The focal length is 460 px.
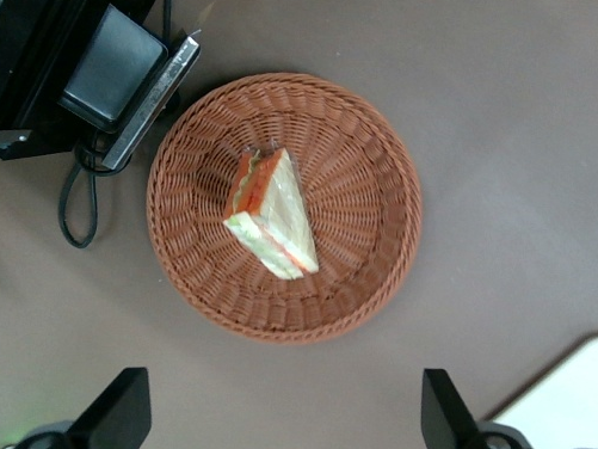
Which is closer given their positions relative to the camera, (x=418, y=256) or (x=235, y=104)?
(x=235, y=104)

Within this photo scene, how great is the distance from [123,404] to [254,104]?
40.7cm

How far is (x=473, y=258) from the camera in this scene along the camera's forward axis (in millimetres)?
539

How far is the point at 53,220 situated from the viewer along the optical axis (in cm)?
58.1

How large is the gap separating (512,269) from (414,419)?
23.5cm

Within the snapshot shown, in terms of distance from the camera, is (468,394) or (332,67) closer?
(332,67)

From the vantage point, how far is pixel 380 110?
51.1 centimetres

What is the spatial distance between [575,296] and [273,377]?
388mm

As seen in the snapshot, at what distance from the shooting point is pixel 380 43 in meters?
0.49

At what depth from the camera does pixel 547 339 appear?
0.55 m

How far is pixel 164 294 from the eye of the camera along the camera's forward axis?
59.0cm

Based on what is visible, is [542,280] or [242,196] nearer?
[242,196]

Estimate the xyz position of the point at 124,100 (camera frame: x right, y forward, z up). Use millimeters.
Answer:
(-179, 488, 128)

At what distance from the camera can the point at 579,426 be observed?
1.879 feet

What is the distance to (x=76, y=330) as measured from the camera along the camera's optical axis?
613 mm

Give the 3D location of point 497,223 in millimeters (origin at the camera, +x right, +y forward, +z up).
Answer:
(231, 526, 1)

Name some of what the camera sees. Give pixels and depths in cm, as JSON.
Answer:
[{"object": "round reddish-brown basket", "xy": [380, 258], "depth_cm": 51.9}, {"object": "sandwich", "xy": [270, 214], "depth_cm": 42.9}]

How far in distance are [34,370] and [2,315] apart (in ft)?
0.28
